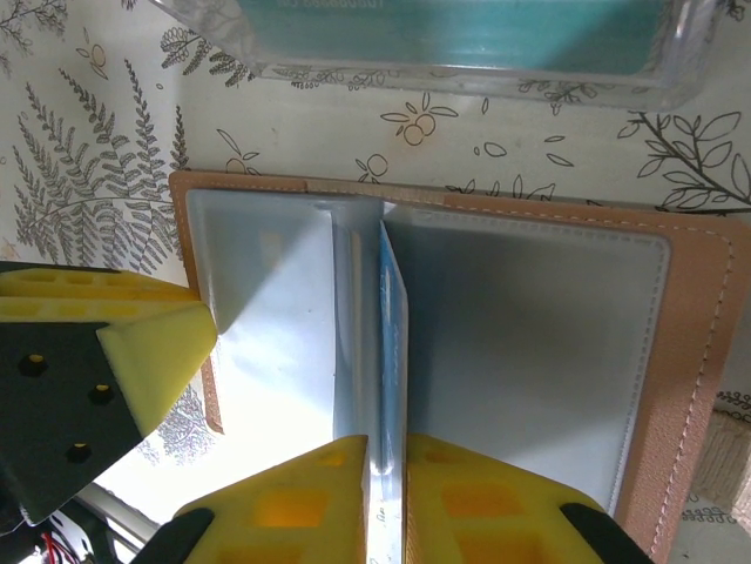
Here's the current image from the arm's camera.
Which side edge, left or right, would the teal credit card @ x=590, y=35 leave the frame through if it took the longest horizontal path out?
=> left
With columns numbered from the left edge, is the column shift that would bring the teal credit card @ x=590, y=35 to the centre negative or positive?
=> negative
